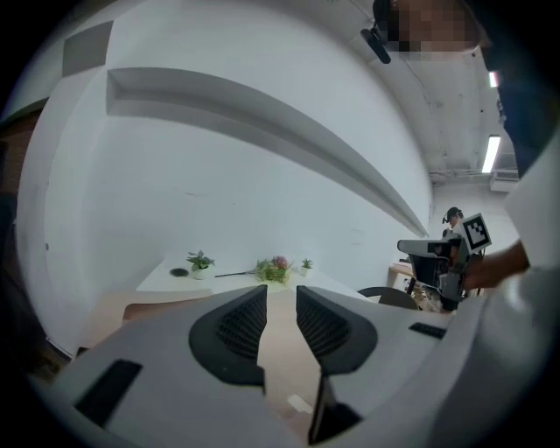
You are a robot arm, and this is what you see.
[request] Is the separation between the long ledge at (262, 108) and the camera under 10 inches?
A. No
B. Yes
[reply] A. No
[request] Depth of point (204, 133) from the viewer?
A. 29.7 inches
B. 17.9 inches
C. 49.5 inches
[reply] B. 17.9 inches
[request] Guess how far the plain white wall at (219, 202) is from the lens.
A. 20.2 inches
B. 11.8 inches
[reply] A. 20.2 inches
[request] Tell me which of point (384, 241) and point (343, 174) sits nearer to the lens.
A. point (343, 174)
B. point (384, 241)
[reply] A. point (343, 174)
[request] Work out how far point (185, 132) is from the camera's viewpoint.
A. 16.4 inches
B. 33.8 inches
[reply] A. 16.4 inches
[request] Of the two, point (381, 127) and point (166, 286), which one is farther back?
A. point (166, 286)
B. point (381, 127)
[reply] B. point (381, 127)
